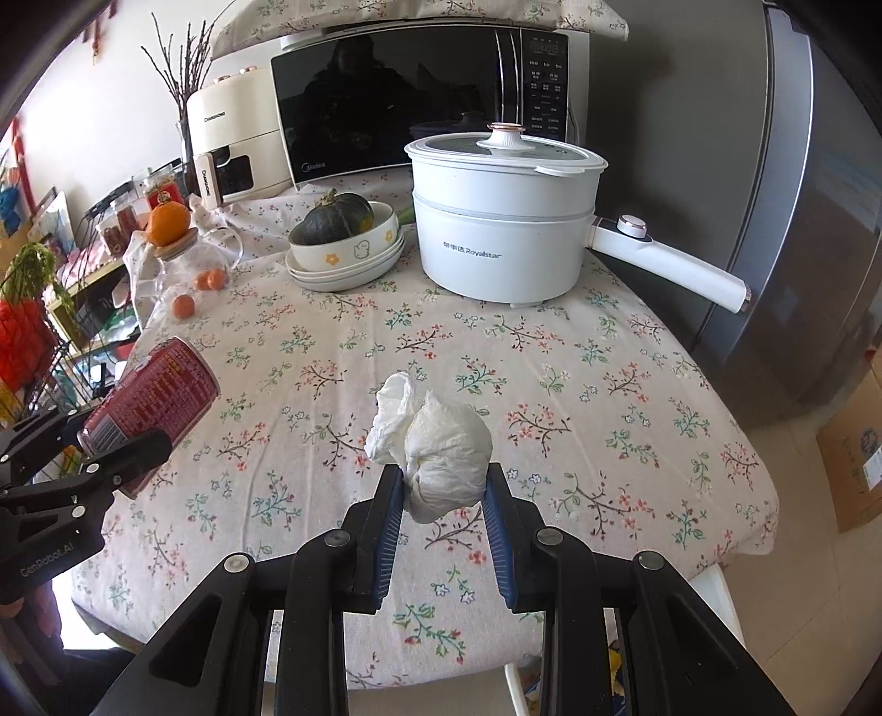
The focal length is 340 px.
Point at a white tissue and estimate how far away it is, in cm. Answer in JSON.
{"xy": [439, 443], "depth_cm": 10.3}
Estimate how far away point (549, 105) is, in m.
0.368
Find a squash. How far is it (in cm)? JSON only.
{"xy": [338, 217], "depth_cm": 37.6}
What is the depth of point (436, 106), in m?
0.383
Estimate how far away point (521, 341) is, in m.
0.353
